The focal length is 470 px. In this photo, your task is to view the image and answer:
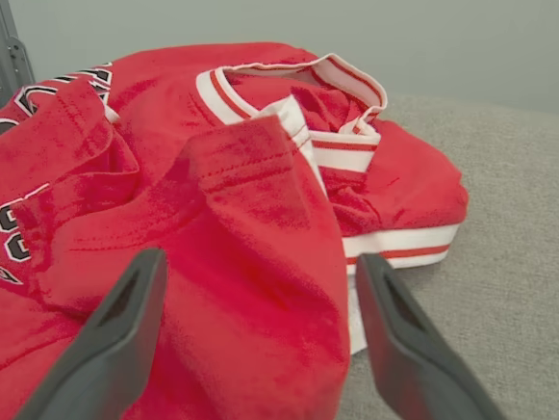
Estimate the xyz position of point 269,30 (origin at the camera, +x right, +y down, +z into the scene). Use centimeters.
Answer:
(-1.5, -25.0, 67.2)

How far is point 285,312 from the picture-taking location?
0.129 m

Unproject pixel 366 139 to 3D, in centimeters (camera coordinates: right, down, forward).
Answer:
(4.0, -3.3, 22.6)

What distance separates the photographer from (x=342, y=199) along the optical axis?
0.705 feet

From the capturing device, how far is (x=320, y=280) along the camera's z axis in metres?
0.133

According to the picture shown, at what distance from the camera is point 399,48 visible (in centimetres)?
65.4

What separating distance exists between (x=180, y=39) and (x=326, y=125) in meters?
0.528

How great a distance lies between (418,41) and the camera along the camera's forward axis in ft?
2.118

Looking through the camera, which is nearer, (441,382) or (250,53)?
(441,382)

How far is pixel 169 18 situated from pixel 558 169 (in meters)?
0.569

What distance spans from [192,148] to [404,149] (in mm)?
169

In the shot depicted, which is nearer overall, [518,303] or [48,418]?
[48,418]

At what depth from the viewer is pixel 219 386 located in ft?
0.332

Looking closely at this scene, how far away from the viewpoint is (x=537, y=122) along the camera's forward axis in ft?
1.218

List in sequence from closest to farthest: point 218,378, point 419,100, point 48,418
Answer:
point 48,418 → point 218,378 → point 419,100

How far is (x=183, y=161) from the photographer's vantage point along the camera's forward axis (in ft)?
0.463

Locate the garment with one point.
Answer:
[87,296]

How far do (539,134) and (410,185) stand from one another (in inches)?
7.16
